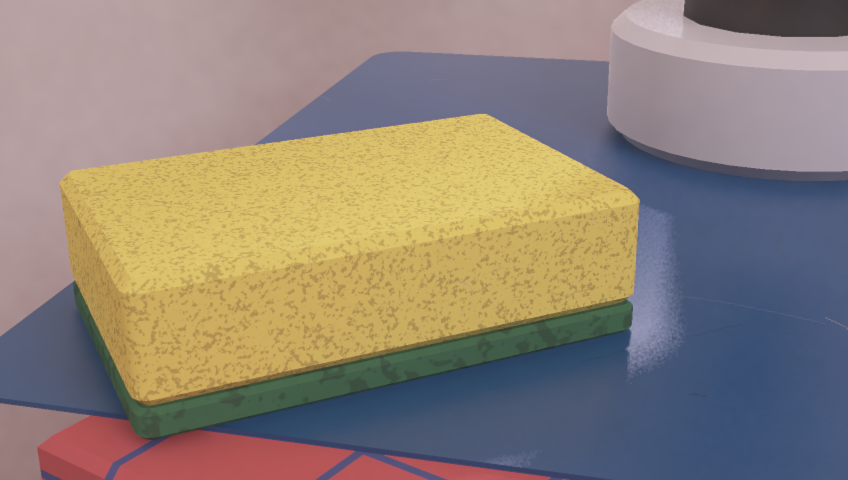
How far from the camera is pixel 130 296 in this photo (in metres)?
0.19

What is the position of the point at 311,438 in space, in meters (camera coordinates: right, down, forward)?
(-0.019, 0.033, 0.199)

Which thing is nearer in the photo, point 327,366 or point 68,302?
point 327,366

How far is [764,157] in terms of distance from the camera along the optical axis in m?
0.31

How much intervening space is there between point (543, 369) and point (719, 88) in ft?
0.41

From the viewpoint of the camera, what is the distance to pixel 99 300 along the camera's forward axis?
21.2cm

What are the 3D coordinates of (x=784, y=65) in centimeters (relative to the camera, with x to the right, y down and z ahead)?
(9.2, -4.5, 30.4)

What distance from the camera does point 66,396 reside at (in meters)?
0.21

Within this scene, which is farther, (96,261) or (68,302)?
(68,302)

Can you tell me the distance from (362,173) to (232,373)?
0.179ft

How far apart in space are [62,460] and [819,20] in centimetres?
22.6

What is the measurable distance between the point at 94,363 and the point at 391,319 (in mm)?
59

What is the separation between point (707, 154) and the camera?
1.052 feet

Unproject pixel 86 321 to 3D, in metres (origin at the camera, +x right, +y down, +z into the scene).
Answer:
(-0.067, 0.016, 0.235)

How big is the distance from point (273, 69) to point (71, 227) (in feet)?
1.16

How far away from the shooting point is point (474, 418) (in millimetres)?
204

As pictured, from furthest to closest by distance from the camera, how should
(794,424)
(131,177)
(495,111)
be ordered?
(495,111) > (131,177) > (794,424)

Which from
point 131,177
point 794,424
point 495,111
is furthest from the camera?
point 495,111

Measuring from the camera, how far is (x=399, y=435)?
0.653 feet

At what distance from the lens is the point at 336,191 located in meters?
0.23

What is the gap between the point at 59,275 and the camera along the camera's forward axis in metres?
0.49

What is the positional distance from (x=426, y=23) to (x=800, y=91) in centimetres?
38.7

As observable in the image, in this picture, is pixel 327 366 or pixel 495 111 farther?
pixel 495 111
